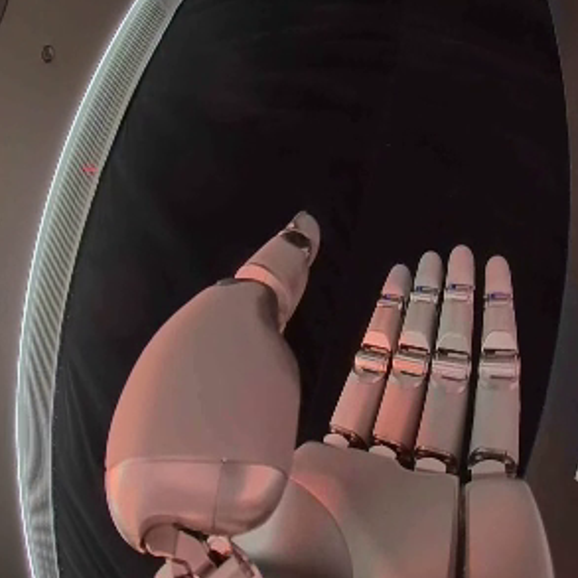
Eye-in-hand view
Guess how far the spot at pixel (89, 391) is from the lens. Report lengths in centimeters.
95.0 cm

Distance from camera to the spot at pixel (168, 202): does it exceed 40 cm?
Yes

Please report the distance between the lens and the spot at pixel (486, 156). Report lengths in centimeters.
45.2 cm

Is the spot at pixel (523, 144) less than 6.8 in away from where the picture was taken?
No

